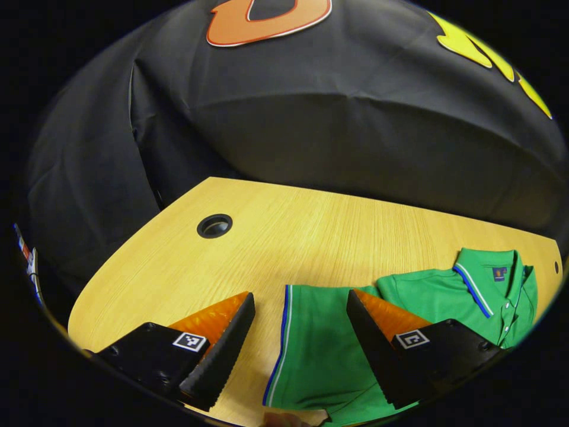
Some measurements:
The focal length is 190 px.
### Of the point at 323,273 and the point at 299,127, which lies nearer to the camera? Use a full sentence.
Between the point at 299,127 and the point at 323,273, the nearer to the camera turns out to be the point at 323,273.

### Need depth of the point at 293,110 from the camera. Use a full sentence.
The point at 293,110 has a depth from the camera of 9.3 inches.

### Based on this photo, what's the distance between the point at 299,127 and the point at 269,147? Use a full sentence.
A string stretched from the point at 299,127 to the point at 269,147 would measure 2.6 inches.

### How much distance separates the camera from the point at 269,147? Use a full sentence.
The camera is separated from the point at 269,147 by 11.5 inches.

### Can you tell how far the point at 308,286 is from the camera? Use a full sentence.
The photo places the point at 308,286 at a depth of 6.4 inches.

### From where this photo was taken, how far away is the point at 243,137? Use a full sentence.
The point at 243,137 is at a depth of 11.7 inches.

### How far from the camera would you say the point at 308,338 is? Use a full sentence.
The photo places the point at 308,338 at a depth of 4.7 inches.

